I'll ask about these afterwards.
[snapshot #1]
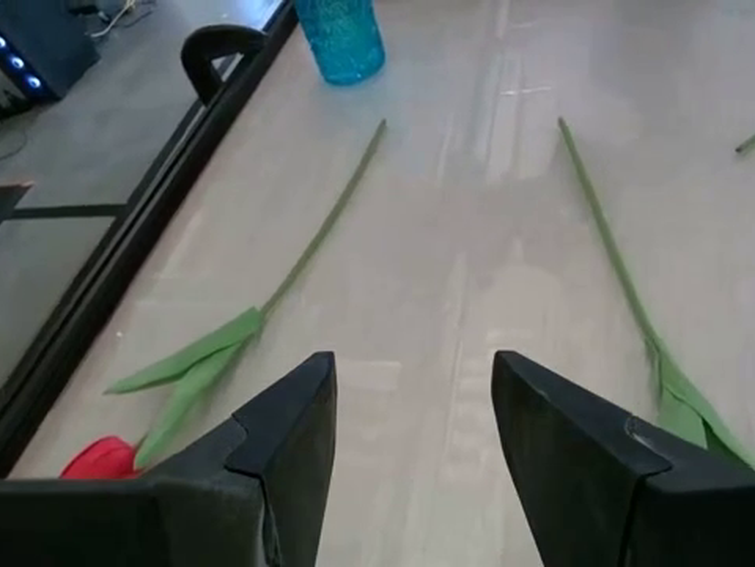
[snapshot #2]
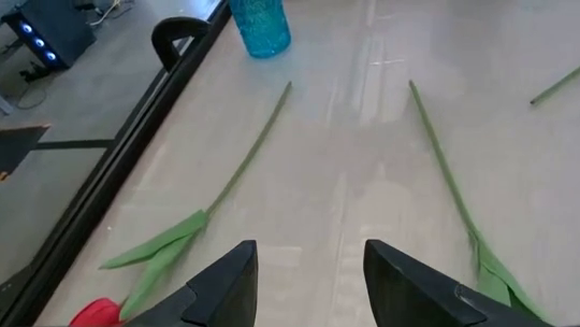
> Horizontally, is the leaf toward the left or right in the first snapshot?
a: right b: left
b
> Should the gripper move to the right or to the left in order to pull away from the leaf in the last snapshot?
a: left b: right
b
